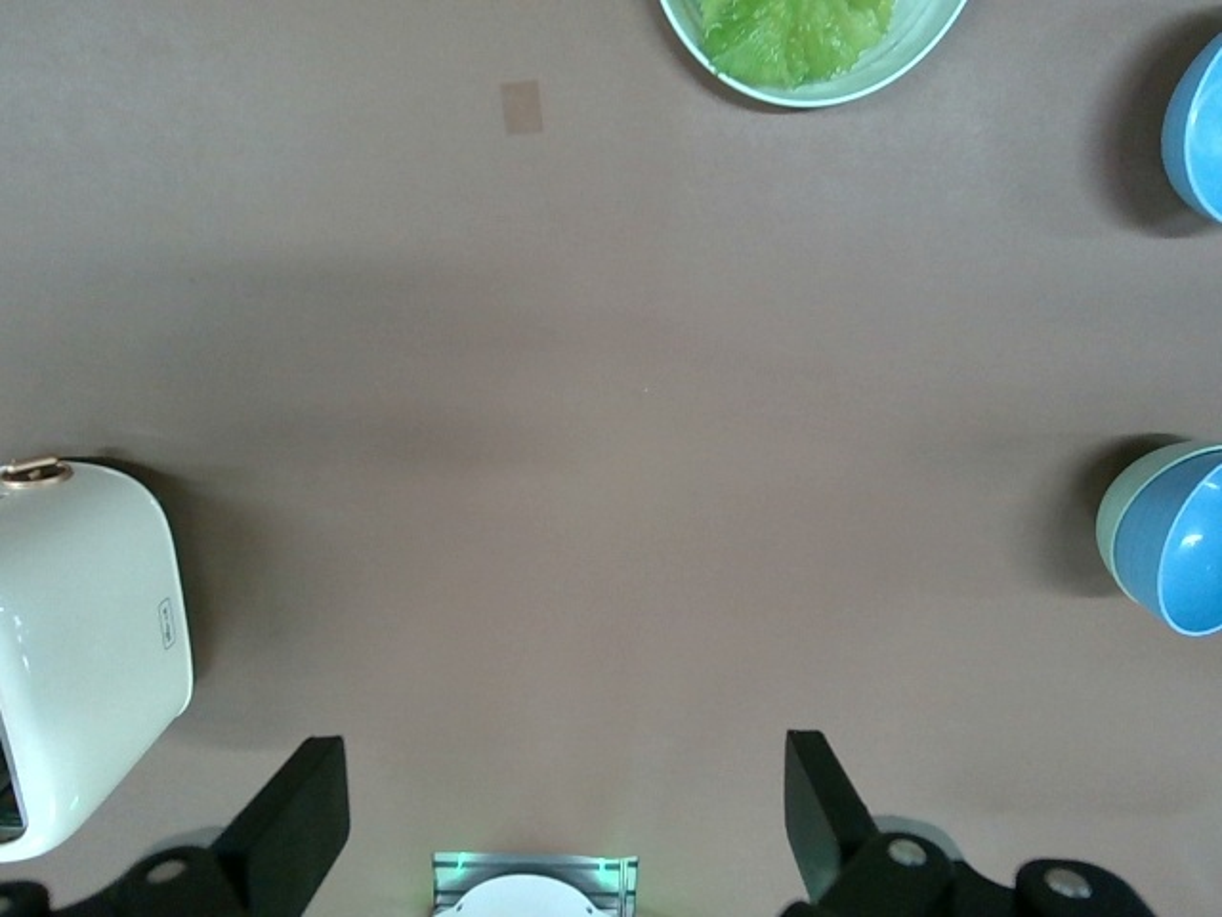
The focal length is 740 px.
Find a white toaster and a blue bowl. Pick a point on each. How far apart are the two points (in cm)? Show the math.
White toaster: pixel (96, 644), depth ≈ 47.9 cm
Blue bowl: pixel (1169, 535), depth ≈ 47.8 cm
Offset in the image plane ≈ 70.4 cm
Depth offset = 47.9 - 47.8 = 0.1 cm
Total distance = √(offset in the image plane² + depth offset²) = √(70.4² + 0.1²) = 70.4 cm
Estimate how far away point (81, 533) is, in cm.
47.9
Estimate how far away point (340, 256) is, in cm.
48.9
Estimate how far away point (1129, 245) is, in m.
0.494
